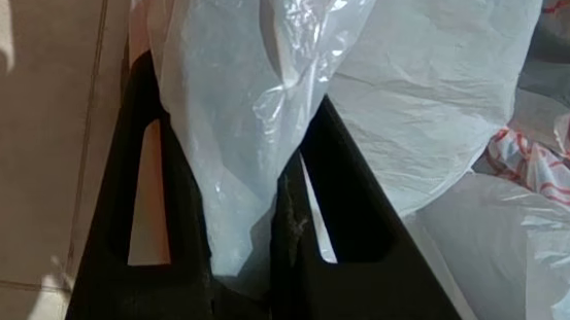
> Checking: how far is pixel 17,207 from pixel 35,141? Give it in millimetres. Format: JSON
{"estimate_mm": 39}
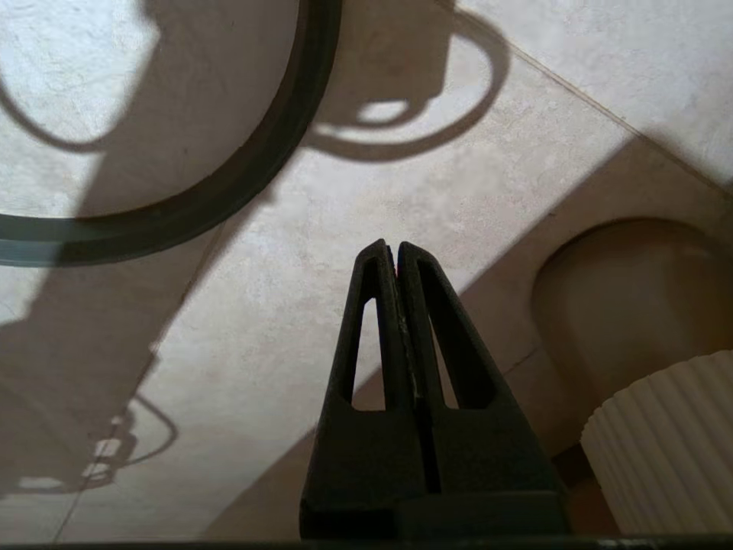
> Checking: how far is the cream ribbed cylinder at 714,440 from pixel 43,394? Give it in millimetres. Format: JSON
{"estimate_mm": 420}
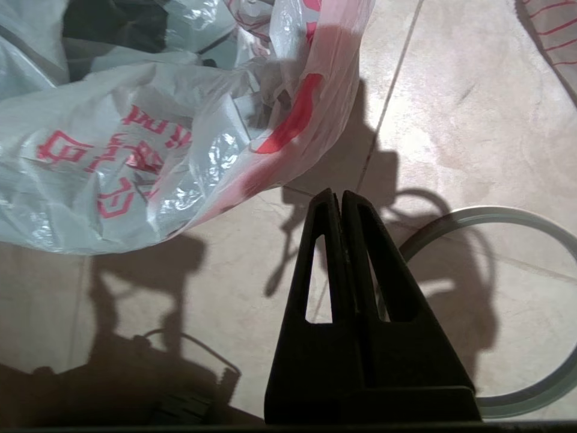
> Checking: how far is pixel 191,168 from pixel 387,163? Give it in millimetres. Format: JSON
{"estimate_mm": 290}
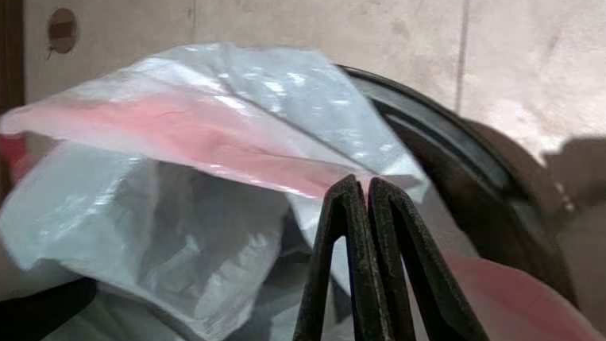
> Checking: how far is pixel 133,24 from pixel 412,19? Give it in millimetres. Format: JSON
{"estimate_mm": 356}
